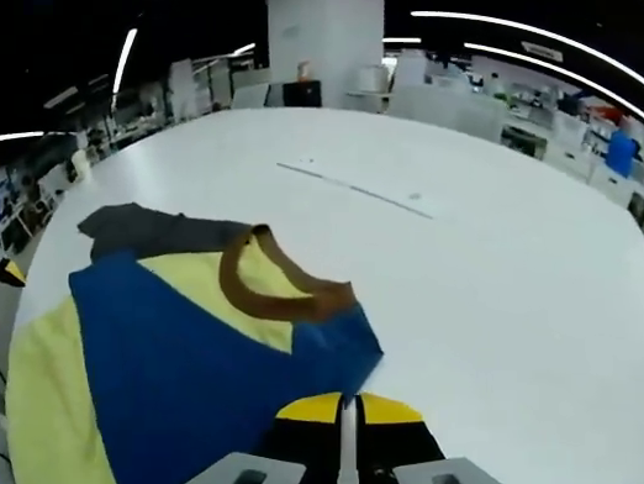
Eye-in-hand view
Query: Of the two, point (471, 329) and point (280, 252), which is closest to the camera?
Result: Point (471, 329).
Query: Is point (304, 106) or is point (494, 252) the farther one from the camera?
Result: Point (304, 106).
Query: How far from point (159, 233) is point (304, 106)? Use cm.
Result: 263.8 cm.
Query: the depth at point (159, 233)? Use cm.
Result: 28.3 cm.
